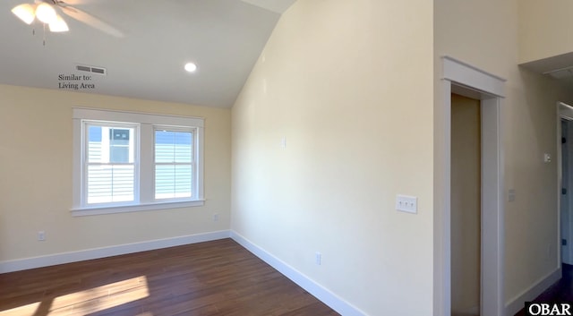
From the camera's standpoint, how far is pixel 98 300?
2791mm

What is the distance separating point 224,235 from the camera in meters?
5.00

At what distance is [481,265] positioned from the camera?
2.52 metres

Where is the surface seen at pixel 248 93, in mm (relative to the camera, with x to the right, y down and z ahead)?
(-622, -1055, 4383)

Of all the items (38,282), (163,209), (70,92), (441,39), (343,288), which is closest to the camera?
(441,39)

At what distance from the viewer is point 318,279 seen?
2854 mm

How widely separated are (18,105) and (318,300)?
4.46 meters

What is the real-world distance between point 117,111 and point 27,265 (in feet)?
7.74

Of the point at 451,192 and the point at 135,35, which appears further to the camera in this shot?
the point at 135,35

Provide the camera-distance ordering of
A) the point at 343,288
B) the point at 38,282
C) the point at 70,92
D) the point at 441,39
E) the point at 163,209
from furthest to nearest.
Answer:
the point at 163,209 → the point at 70,92 → the point at 38,282 → the point at 343,288 → the point at 441,39

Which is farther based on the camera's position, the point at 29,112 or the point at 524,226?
the point at 29,112

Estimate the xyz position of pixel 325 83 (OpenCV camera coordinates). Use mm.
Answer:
(400, -764, 2754)

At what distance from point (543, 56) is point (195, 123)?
4589 mm

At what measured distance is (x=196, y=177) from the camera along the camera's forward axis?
4.80 meters

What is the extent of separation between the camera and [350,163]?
8.08 ft

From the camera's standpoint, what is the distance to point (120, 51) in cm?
344

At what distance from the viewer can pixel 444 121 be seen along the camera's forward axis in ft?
6.13

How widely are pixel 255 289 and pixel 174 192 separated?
2.45 meters

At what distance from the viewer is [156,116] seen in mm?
4387

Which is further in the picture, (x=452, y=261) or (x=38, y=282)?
(x=38, y=282)

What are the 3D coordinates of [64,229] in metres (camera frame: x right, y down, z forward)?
(-3.12, 1.01, 3.77)

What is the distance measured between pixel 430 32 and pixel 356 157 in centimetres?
108

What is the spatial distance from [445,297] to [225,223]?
391 centimetres
